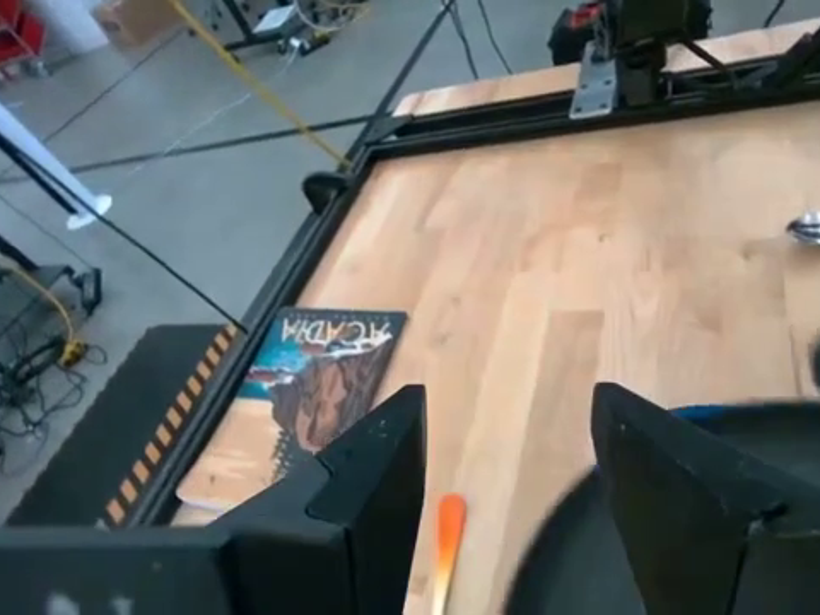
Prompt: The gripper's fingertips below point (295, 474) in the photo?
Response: no

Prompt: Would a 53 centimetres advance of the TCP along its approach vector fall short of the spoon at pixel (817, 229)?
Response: no

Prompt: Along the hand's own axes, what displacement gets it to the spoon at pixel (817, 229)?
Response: 10.8 inches right / 1.3 inches down / 13.8 inches forward

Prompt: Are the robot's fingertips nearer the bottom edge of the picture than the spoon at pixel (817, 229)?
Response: yes

